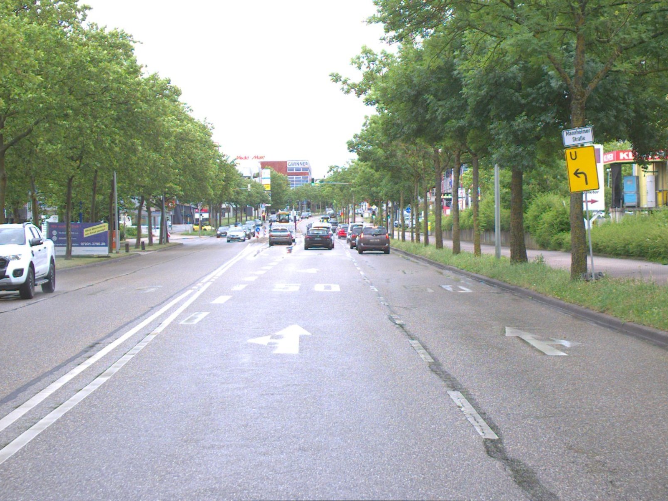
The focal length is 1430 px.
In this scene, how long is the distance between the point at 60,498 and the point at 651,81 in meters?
27.1

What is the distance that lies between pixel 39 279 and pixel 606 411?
24.0 metres

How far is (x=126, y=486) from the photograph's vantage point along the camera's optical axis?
8368 mm

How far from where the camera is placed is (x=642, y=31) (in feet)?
94.6

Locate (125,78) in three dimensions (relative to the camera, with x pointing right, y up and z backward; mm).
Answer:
(-7592, 6199, -52039)

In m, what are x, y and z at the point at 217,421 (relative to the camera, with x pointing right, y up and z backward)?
(-0.92, -1.34, -11.35)

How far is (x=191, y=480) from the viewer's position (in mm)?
8586

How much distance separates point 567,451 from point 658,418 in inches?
73.5

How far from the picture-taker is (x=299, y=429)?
10.8 metres

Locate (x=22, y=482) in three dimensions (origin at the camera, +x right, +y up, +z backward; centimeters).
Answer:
(-187, -138, -862)

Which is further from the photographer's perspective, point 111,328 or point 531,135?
point 531,135

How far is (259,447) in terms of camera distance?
10066 mm

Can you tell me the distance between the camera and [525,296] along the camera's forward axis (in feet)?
104

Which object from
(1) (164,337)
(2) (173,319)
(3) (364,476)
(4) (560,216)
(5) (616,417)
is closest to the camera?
(3) (364,476)

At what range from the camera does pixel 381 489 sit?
8343mm

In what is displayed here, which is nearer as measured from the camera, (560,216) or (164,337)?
(164,337)

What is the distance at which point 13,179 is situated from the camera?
61.0 metres

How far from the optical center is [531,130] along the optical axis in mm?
37017

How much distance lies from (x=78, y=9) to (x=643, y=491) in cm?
4840

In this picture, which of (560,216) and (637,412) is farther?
(560,216)

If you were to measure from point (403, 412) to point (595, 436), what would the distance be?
73.0 inches

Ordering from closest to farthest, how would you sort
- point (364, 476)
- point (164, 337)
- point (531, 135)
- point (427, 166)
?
1. point (364, 476)
2. point (164, 337)
3. point (531, 135)
4. point (427, 166)

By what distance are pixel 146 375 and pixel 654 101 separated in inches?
982
